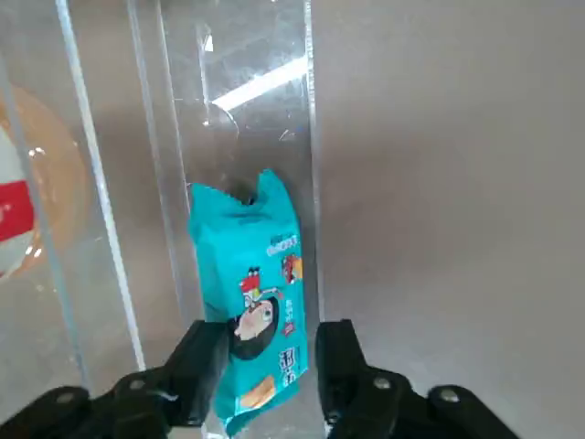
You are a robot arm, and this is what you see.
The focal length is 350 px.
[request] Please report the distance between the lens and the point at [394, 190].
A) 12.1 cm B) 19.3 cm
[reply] B)
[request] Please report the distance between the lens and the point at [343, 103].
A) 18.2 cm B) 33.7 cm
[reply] A)
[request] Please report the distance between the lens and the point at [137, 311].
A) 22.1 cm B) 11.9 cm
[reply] A)
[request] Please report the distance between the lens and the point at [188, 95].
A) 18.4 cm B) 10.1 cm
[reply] A)
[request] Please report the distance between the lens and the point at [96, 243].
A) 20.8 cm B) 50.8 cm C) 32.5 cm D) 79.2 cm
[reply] A)
